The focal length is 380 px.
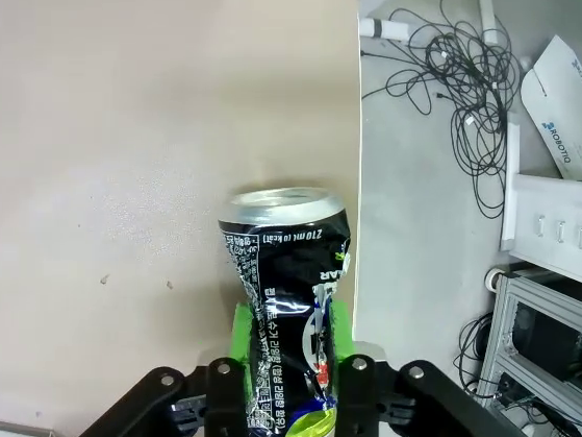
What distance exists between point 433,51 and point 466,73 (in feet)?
0.47

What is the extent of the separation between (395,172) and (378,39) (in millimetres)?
413

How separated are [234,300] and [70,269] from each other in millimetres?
87

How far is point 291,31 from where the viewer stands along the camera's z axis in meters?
0.17

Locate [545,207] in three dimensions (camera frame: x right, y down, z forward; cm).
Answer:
(83.8, -3.8, 103.6)

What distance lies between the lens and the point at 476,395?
1.18 metres

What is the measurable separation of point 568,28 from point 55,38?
1.85m

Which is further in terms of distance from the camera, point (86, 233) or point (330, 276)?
point (86, 233)

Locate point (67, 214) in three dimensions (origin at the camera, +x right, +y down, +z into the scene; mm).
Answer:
(-110, -2, 162)

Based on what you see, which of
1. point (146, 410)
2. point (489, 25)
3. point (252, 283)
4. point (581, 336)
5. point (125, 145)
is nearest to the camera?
point (146, 410)

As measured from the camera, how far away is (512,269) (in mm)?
1252

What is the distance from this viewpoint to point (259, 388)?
13.0cm

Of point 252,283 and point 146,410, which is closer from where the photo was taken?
point 146,410

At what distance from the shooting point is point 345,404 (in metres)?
0.09

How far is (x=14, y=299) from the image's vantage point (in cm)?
16.3

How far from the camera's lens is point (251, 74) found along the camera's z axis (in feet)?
0.55

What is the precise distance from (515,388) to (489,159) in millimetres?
831

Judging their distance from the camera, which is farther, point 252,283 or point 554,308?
point 554,308

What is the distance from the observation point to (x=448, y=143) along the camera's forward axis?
3.679ft

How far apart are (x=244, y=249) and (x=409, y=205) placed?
42.32 inches

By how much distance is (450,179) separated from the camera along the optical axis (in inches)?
44.99

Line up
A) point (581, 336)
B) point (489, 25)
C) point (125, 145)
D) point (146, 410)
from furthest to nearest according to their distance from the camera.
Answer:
point (489, 25), point (581, 336), point (125, 145), point (146, 410)

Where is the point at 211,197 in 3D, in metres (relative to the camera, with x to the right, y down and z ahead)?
(-0.037, -0.010, 0.174)
